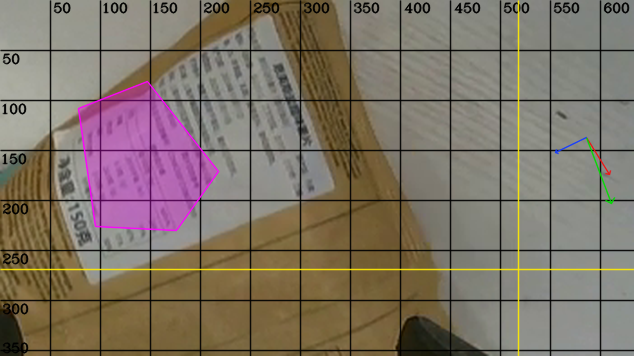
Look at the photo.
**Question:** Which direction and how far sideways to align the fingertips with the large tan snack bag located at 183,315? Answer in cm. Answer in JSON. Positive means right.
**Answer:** {"right_cm": -1.3}

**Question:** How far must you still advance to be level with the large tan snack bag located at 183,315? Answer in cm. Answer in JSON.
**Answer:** {"result_cm": 5.1}

